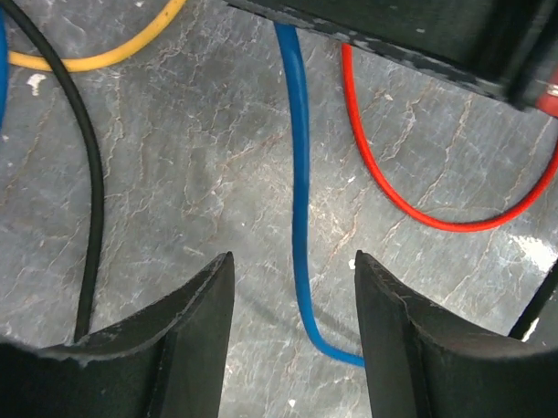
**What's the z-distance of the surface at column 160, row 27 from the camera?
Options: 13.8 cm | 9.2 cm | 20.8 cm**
20.8 cm

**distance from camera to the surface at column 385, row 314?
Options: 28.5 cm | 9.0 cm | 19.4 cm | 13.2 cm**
9.0 cm

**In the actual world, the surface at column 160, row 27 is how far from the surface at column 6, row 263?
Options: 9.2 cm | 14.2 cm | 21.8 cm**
14.2 cm

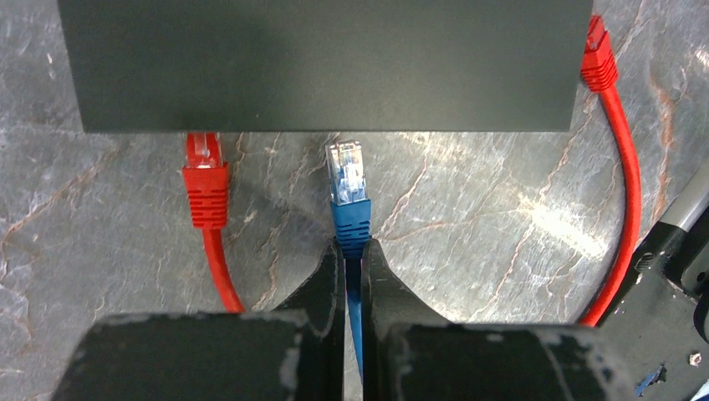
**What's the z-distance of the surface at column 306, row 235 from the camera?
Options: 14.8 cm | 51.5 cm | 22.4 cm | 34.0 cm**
14.8 cm

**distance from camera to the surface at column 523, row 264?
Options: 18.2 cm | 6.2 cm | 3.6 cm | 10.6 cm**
18.2 cm

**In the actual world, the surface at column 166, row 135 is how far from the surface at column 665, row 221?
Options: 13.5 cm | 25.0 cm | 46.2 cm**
25.0 cm

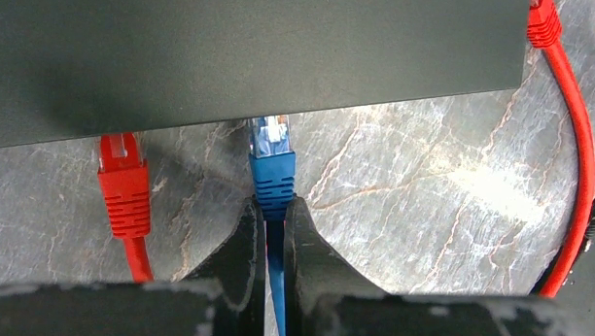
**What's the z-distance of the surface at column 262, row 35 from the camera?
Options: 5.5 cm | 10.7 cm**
10.7 cm

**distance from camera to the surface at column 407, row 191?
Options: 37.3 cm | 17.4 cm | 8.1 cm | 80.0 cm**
17.4 cm

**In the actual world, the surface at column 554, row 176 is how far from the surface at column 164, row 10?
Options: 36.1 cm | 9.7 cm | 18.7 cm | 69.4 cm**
18.7 cm

